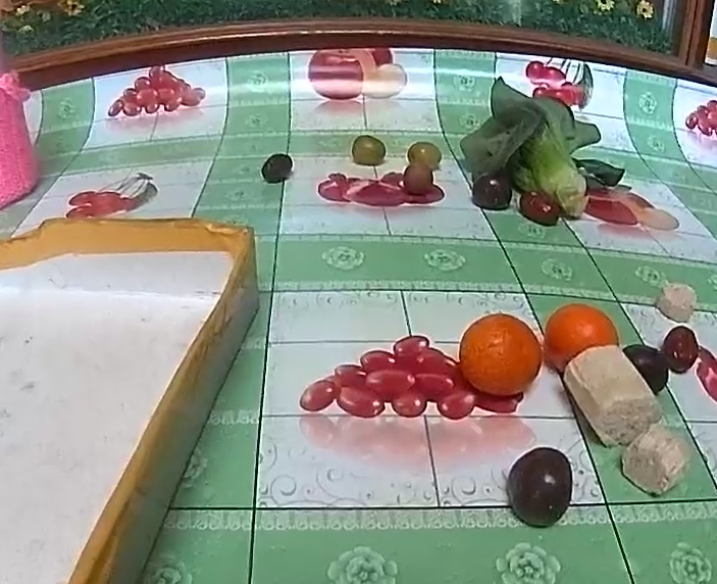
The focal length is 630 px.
Depth of the spot at pixel column 686, row 378 from the viewer?
(A) 0.287 m
(B) 0.474 m
(A)
whats closer to the camera the spot at pixel column 94, row 314 or the spot at pixel column 117, row 145
(A) the spot at pixel column 94, row 314
(B) the spot at pixel column 117, row 145
(A)
The spot at pixel column 134, row 7 is how far from the camera?
(A) 1.988 m
(B) 5.814 m
(C) 3.399 m
(D) 1.162 m
(D)
please estimate depth for the spot at pixel column 334, row 109
(A) 0.308 m
(B) 0.166 m
(C) 0.570 m
(D) 0.090 m
(C)
For this image, determine the depth of the spot at pixel column 391, row 467.
(A) 0.420 m
(B) 0.126 m
(C) 0.230 m
(D) 0.768 m
(C)
Estimate how far from the lens the spot at pixel column 371, row 485 is.
(A) 0.129 m
(B) 0.044 m
(C) 0.075 m
(D) 0.223 m
(D)
